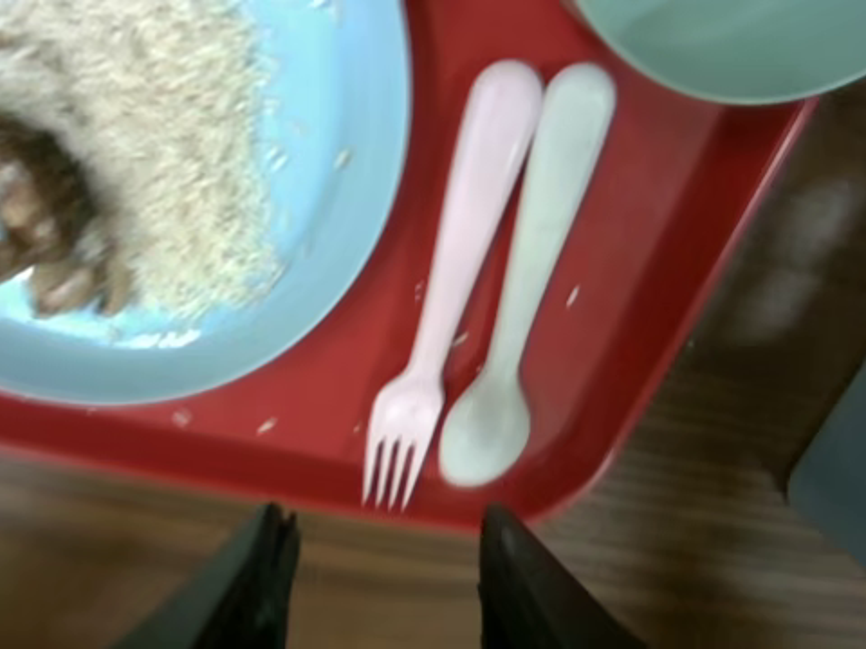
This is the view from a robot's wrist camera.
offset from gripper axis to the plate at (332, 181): 0.7 inches to the left and 1.2 inches up
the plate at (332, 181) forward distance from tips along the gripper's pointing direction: 4.7 inches
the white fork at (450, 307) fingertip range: 4.7 inches
